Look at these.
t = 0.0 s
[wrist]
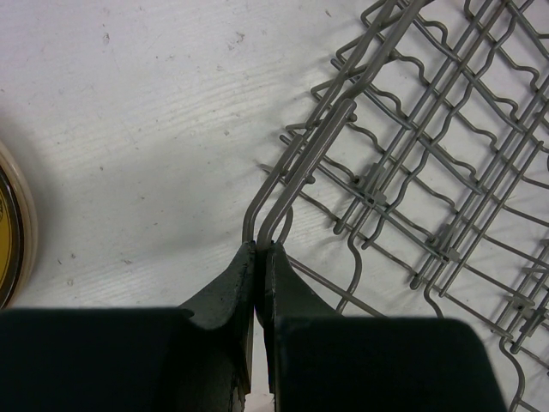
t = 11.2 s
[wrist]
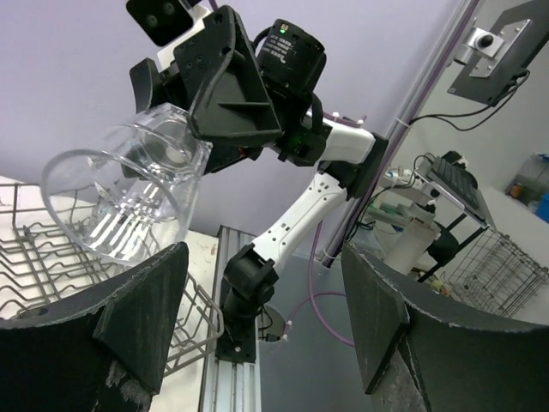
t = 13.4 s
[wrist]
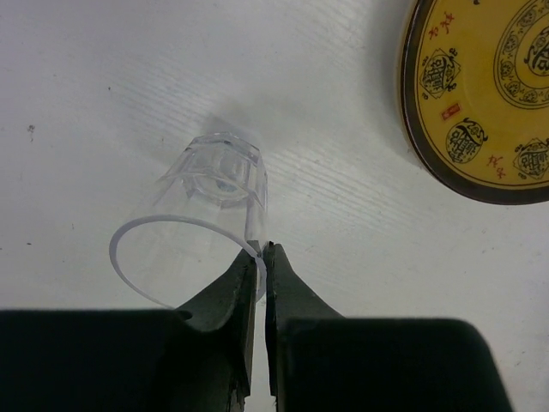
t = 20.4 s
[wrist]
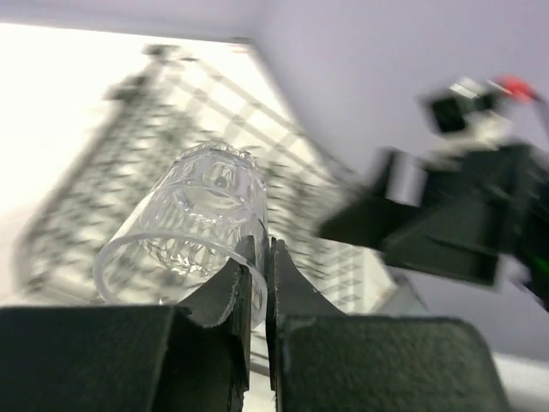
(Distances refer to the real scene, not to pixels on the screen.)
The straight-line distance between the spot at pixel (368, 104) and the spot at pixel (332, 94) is 9.6 cm.
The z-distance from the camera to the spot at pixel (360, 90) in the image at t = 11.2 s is 73.4 cm.
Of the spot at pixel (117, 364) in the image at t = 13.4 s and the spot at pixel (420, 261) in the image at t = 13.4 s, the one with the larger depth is the spot at pixel (420, 261) in the image at t = 13.4 s.
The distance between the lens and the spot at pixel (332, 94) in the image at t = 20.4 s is 80.0 cm.
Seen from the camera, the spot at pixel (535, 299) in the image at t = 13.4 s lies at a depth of 26.3 cm.
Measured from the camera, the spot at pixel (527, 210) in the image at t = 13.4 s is 22.1 cm away.
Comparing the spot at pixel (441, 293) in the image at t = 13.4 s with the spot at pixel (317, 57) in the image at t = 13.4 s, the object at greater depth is the spot at pixel (441, 293) in the image at t = 13.4 s.
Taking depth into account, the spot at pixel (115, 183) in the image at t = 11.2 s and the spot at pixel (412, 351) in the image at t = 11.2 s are 12.3 cm apart.
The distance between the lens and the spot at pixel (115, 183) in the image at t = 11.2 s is 13.7 cm.
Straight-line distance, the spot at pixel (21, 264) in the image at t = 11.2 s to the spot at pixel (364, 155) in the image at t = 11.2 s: 60.3 cm.
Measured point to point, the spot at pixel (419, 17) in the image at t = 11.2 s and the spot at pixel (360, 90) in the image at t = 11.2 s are 17.7 cm apart.
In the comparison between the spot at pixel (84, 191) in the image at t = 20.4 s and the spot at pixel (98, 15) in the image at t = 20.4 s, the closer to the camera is the spot at pixel (84, 191) in the image at t = 20.4 s.
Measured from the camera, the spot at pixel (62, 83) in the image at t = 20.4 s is 49.1 cm away.
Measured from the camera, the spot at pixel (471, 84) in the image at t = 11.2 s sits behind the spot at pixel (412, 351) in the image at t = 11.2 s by 65.7 cm.
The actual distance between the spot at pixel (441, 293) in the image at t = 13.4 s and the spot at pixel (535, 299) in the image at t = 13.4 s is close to 7.8 cm.
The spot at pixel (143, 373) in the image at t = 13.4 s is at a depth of 3.1 cm.
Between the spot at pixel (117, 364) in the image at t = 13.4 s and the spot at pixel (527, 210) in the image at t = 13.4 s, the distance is 26.3 cm.
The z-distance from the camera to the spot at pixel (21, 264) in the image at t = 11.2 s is 54.8 cm.
